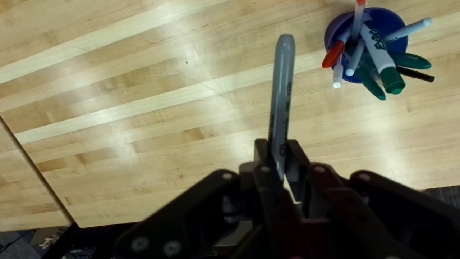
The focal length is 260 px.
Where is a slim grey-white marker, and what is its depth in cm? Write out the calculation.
Position in the image: (283, 82)
Edges: (270, 105), (289, 107)
Span in the image = sqrt((289 - 270)^2 + (107 - 105)^2) = 19 px
Real span ≈ 1.1 cm
Depth = focal length * real span / span in the image = 260 * 1.1 / 19 = 15.1 cm
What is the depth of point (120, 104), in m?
0.48
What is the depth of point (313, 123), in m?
0.44
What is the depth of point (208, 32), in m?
0.40
